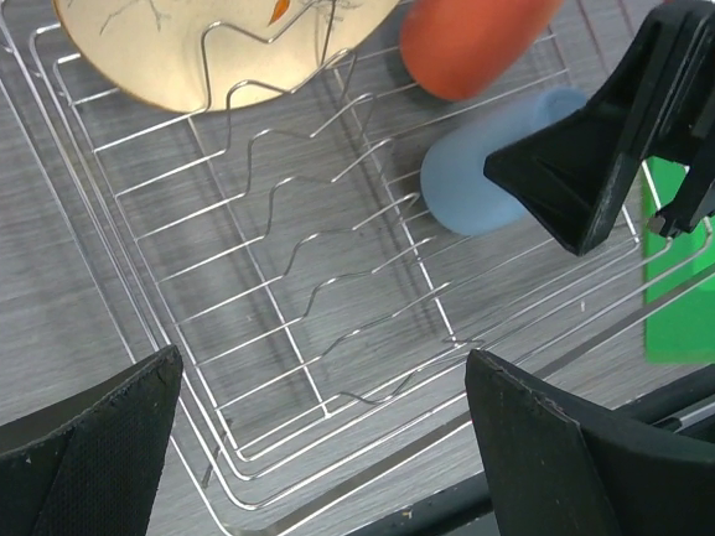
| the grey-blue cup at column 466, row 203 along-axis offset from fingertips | 0.17 m. |
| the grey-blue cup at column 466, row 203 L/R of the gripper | Right. |
